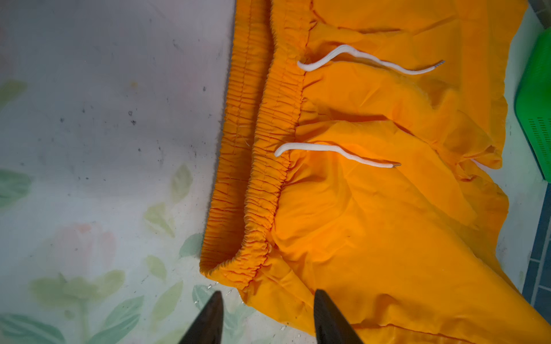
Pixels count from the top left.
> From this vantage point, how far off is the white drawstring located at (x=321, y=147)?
Approximately 7.2 inches.
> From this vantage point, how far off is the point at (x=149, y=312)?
Approximately 6.6 inches.
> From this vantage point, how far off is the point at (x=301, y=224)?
Approximately 7.5 inches.
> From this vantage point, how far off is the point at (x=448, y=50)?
Approximately 9.4 inches.
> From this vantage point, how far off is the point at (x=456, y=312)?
Approximately 10.6 inches.
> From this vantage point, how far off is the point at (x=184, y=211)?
Approximately 6.7 inches.
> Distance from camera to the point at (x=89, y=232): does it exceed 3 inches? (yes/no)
Yes.
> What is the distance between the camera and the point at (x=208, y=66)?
Close to 6.6 inches.
